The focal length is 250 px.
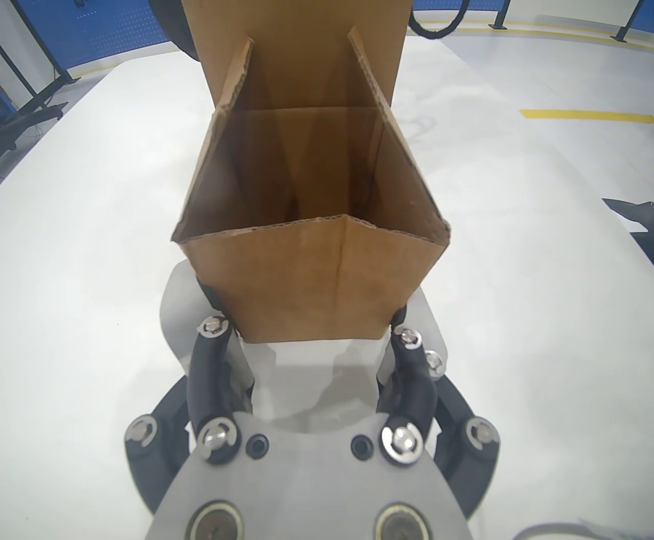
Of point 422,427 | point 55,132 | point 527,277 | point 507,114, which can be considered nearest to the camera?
point 422,427

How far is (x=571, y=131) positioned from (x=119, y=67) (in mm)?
2042

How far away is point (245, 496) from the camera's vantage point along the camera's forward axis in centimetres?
4.9

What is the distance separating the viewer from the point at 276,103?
101 millimetres

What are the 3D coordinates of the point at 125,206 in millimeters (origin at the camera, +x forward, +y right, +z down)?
(206, -163, -59)

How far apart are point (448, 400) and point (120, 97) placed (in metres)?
0.516

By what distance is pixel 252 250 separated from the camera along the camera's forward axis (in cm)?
7.2

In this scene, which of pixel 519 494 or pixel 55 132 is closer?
pixel 519 494

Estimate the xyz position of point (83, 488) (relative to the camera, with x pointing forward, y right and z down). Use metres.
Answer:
(0.101, -0.108, 0.100)

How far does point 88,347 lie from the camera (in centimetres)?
13.9

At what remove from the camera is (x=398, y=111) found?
0.272 metres

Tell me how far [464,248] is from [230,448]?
177 mm

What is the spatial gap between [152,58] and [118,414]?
1.955 feet

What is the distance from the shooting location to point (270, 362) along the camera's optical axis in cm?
13.1

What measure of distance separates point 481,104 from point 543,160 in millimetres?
114

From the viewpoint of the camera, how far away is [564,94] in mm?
1457

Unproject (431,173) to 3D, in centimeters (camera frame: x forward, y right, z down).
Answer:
(21.1, 10.5, -8.9)

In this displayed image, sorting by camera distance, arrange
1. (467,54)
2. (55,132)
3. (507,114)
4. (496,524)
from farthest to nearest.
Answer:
1. (467,54)
2. (55,132)
3. (507,114)
4. (496,524)

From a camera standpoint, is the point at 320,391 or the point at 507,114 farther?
the point at 507,114

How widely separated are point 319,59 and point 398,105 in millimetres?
248

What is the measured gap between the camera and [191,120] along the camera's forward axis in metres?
0.282

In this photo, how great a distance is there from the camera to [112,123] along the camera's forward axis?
0.292 meters
